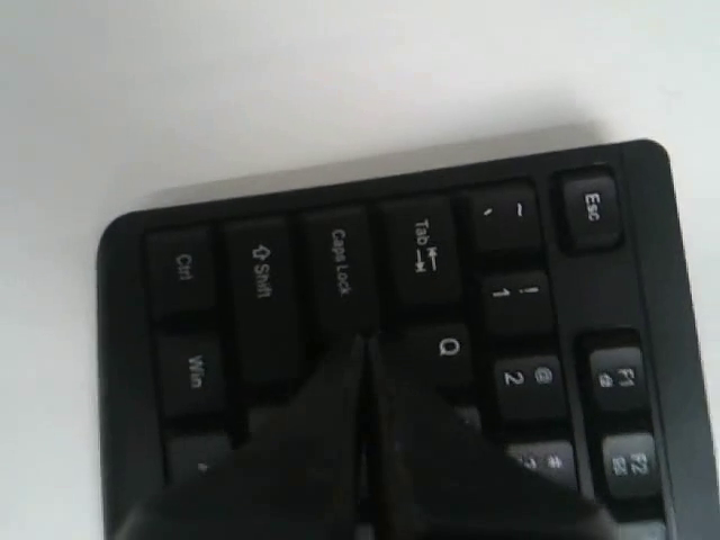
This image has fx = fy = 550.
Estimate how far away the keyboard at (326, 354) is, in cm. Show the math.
Physical size ≈ 13.8 cm
Endpoints: (99, 364), (696, 338)
Size in the image = √((696 − 99)² + (364 − 338)²) = 598 px
Distance = focal length × physical size ÷ size in the image = 550 × 13.8 ÷ 598 = 12.7 cm
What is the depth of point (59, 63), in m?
0.154
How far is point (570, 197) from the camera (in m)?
0.125
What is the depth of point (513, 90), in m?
0.146
